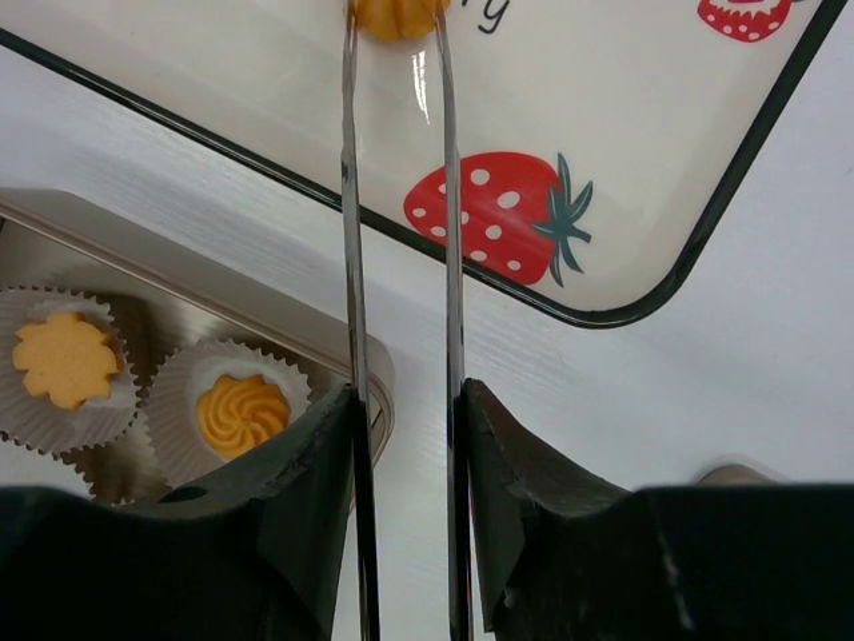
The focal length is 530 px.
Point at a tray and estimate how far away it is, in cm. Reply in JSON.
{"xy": [194, 299], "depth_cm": 18.0}
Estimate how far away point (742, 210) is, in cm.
24.7
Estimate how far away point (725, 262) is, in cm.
25.2
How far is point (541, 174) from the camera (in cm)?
23.5
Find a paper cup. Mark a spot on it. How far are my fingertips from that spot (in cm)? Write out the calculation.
Where the fingertips would meet: pixel (411, 392), depth: about 14.9 cm
Paper cup: pixel (36, 423), depth: about 22.3 cm
Forward = object depth - fingertip depth = 22.3 - 14.9 = 7.4 cm
Right of the fingertips: about -16.3 cm
Down from the fingertips: about 2.3 cm
Distance = sqrt(forward^2 + right^2 + down^2) = sqrt(7.4^2 + (-16.3)^2 + 2.3^2) = 18.0 cm
